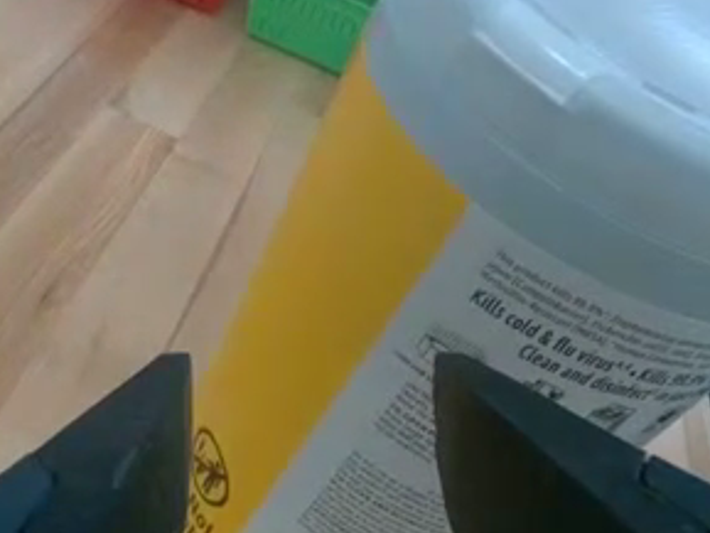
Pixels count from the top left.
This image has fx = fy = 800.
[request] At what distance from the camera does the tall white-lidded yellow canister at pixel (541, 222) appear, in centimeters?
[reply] Roughly 14.1 cm.
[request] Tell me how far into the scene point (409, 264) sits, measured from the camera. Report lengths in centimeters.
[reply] The depth is 15.8 cm.
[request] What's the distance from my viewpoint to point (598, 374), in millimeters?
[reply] It's about 157 mm away.
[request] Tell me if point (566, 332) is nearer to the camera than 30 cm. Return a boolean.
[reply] True
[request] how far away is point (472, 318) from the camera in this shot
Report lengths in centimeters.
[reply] Roughly 15.6 cm.
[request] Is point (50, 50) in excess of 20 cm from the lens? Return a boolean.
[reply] True
